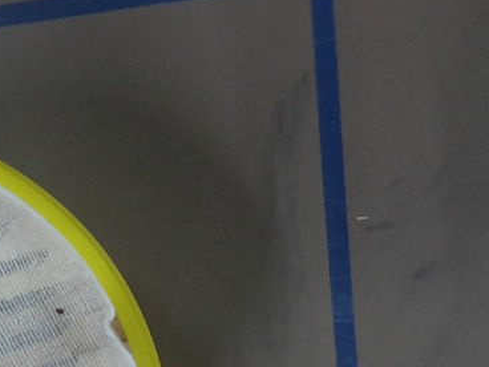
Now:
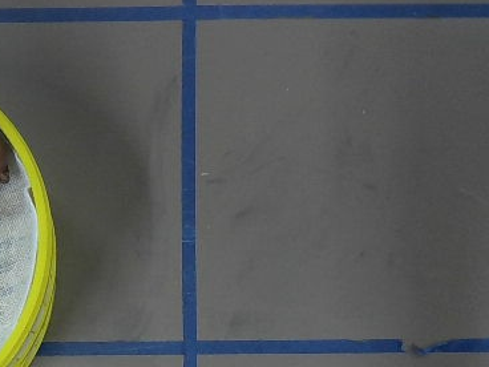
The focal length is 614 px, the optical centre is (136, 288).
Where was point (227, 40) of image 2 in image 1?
[384, 6]
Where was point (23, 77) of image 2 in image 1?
[73, 103]
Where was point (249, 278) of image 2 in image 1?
[438, 365]
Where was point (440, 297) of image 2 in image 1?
out of view
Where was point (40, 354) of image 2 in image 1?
out of view
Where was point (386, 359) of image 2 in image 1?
out of view
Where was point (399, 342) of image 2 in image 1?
out of view
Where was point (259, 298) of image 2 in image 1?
out of view
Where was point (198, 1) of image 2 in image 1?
out of view
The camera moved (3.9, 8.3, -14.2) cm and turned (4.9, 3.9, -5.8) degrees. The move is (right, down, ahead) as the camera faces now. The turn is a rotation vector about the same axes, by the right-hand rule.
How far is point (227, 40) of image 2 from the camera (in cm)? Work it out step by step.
Match in image 1: (384, 6)
Lens distortion: small
With the camera's turn undone = (384, 6) rotated by (-4.9, -3.9, 5.8) degrees = (352, 96)
Parallax in x = 352 − 227 = 125 px
Pixels from centre = 352 − 136 = 216 px
Depth = (focal length × move right − pixels from centre × move ahead) ÷ parallax = (614 × 3.9 − 216 × (-14.2)) ÷ 125 = (2394.6 − (-3067.2)) ÷ 125 = 5461.8 ÷ 125 = 43.7 cm
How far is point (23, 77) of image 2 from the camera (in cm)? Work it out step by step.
Match in image 1: (73, 103)
Lens distortion: small
With the camera's turn undone = (73, 103) rotated by (-4.9, -3.9, 5.8) degrees = (49, 150)
Parallax in y = 150 − 77 = 73 px
Pixels from centre = 150 − 288 = -138 px
Depth = (focal length × move down − pixels from centre × move ahead) ÷ parallax = (614 × 8.3 − (-138) × (-14.2)) ÷ 73 = (5096.2 − 1959.6) ÷ 73 = 3136.6 ÷ 73 = 43.0 cm
